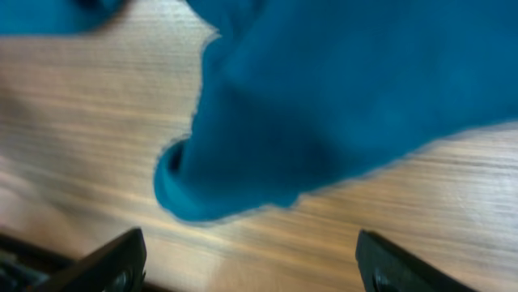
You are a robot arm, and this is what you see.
(1) Where does the blue cloth at pixel (344,79) sit, left or right, with respect to the gripper?
Solution: right
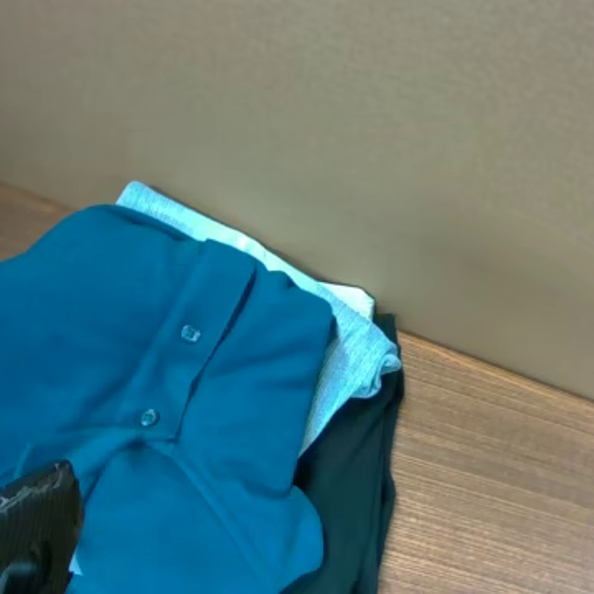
(2) Where does the blue cloth at pixel (121,355) sit, left or right, with respect to the gripper?
Solution: left
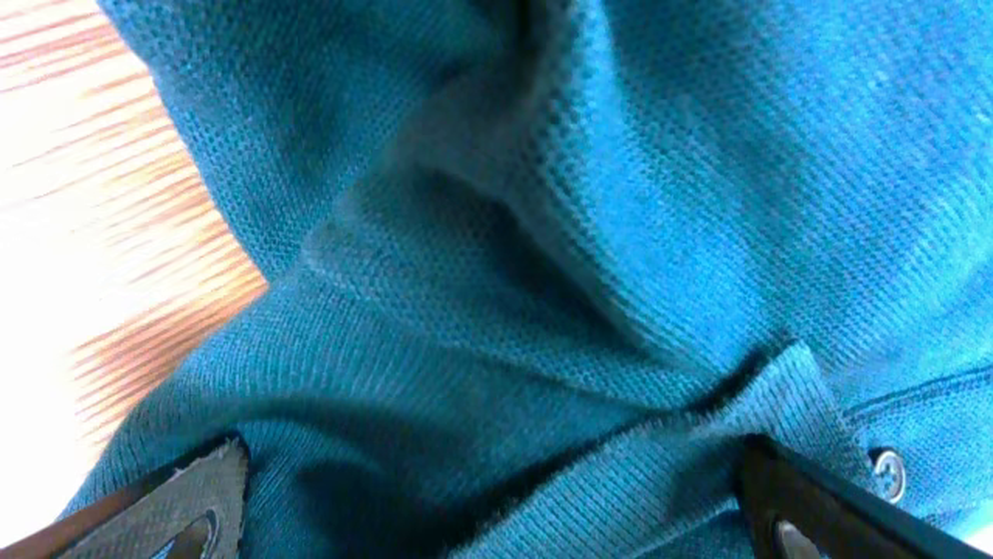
(3) Where does the blue cloth at pixel (608,216) sit, left or right, with respect to the gripper?
Solution: right
